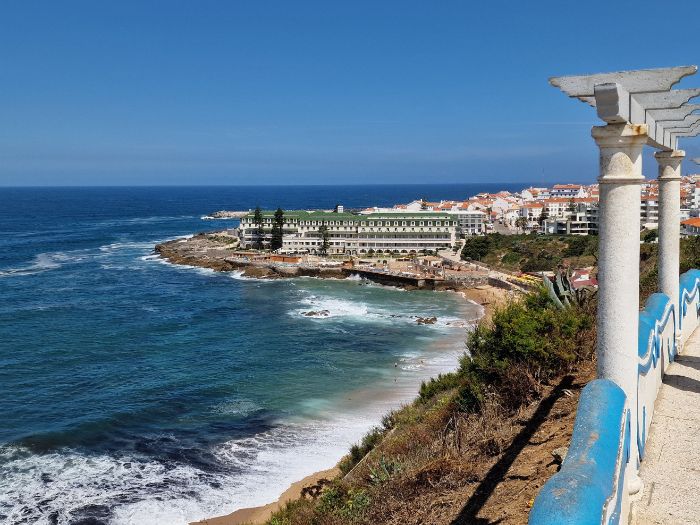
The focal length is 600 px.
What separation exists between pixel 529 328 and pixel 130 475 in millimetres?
11777

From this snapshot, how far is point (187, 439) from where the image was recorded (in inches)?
687

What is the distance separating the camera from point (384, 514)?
5388mm

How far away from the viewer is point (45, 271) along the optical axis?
174ft

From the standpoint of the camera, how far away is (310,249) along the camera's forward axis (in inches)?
2743

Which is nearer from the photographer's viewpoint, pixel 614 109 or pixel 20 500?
pixel 614 109

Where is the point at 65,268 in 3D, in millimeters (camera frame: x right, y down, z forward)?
(-26424, 571, 54850)

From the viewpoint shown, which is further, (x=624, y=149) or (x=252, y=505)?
(x=252, y=505)

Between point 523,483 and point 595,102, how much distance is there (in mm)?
3122

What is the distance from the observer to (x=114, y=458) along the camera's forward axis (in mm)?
16210

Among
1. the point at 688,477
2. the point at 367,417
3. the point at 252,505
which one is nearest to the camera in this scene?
the point at 688,477

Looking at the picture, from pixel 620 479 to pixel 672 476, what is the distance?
4.95 ft

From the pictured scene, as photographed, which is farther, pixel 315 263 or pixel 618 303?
pixel 315 263

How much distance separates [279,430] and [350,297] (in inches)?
1049

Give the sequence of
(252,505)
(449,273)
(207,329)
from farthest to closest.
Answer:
(449,273) → (207,329) → (252,505)

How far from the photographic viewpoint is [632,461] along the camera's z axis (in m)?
3.97

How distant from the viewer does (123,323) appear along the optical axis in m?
33.5

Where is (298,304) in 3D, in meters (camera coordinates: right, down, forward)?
(-3.56, 2.88, 41.16)

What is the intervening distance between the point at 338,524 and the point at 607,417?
3.94m

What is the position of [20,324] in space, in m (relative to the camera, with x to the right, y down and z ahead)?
(-18.43, 3.50, 33.10)

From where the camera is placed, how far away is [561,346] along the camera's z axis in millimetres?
7388

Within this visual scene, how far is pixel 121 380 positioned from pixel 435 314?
2045 centimetres

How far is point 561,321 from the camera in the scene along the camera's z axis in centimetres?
768
